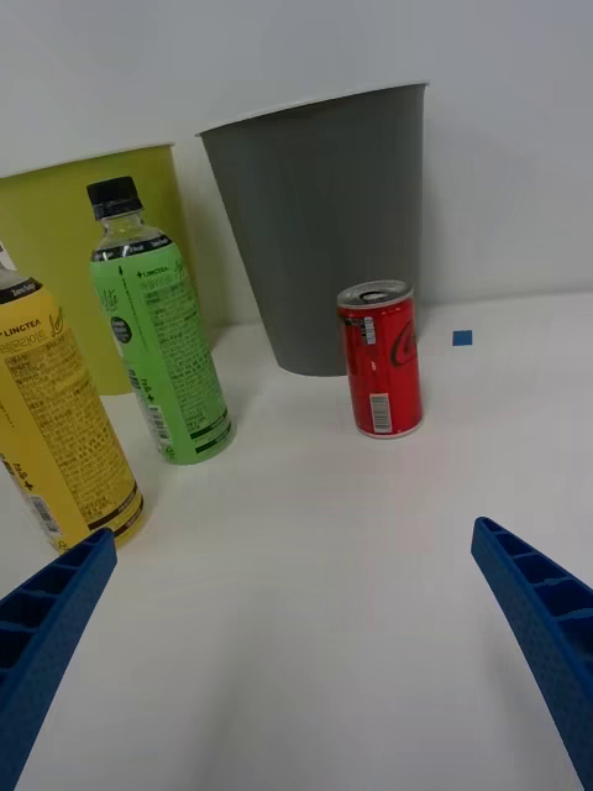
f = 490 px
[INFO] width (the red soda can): 2 inches
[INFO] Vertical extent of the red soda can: 4 inches
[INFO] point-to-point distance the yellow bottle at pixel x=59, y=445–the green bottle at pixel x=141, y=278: 5 inches
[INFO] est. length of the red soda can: 4 inches
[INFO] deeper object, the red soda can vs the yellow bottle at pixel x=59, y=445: the red soda can
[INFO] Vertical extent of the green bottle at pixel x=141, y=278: 8 inches
